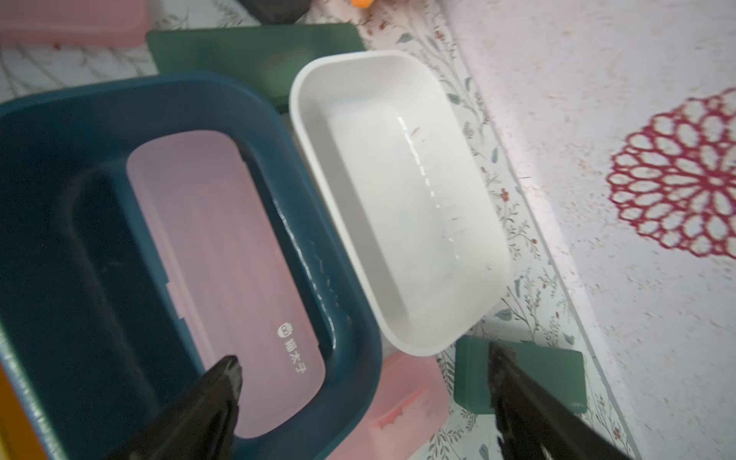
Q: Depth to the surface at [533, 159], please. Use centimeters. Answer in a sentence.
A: The z-distance from the camera to the surface at [533, 159] is 41cm.
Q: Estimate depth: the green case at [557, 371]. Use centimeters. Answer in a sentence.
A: Seen from the camera, the green case at [557, 371] lies at a depth of 32cm.
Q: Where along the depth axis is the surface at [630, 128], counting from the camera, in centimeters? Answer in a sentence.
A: The range from the camera to the surface at [630, 128] is 31cm.
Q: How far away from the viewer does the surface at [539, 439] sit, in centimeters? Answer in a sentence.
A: The surface at [539, 439] lies at roughly 7cm from the camera.
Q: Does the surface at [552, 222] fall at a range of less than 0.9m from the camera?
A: yes
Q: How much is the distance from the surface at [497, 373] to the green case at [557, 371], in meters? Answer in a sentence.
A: distance from the surface at [497, 373] to the green case at [557, 371] is roughly 0.32m
